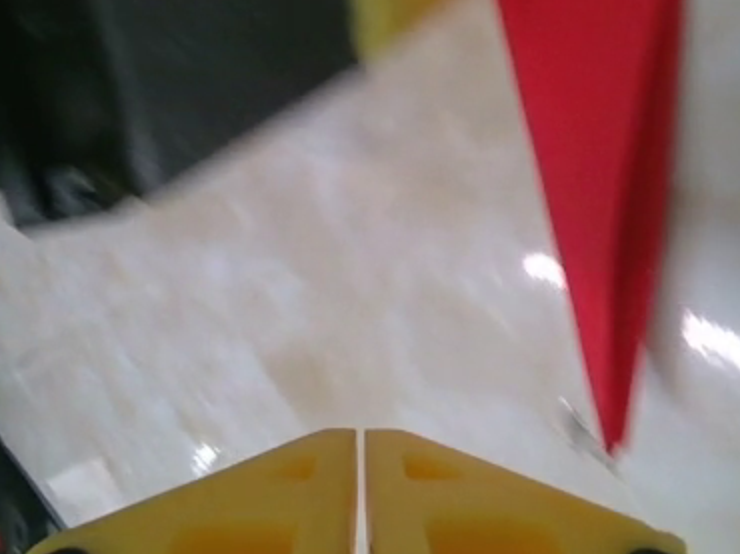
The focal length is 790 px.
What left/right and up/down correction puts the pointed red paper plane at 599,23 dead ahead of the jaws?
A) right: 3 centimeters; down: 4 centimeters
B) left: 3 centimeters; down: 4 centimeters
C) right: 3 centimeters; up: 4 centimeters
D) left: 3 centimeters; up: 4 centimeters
C
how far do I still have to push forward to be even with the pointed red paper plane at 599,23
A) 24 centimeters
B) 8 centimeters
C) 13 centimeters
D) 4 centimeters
D
